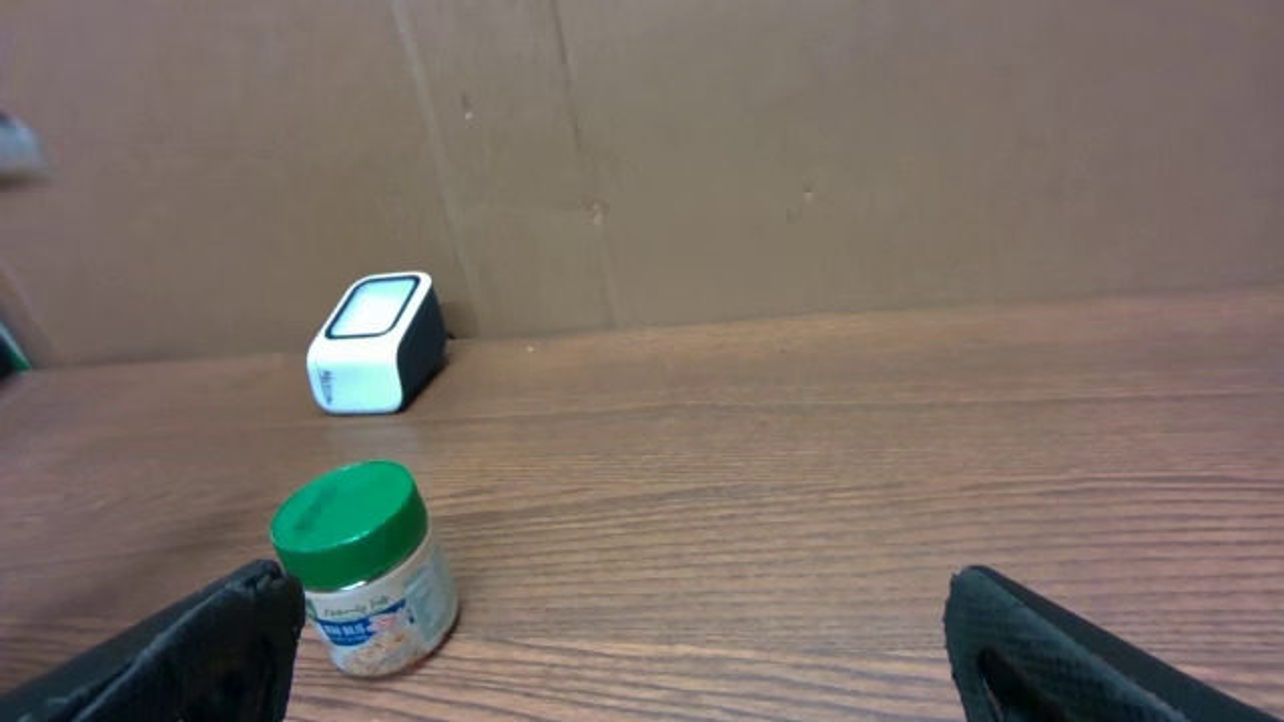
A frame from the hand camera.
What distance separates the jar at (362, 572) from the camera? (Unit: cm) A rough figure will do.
About 28 centimetres from the camera.
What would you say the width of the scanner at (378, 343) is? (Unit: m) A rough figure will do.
Close to 0.12 metres.
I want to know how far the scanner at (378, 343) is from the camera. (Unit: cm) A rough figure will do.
About 55 centimetres from the camera.
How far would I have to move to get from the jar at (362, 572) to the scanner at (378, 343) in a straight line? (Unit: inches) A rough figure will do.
It's about 12 inches.
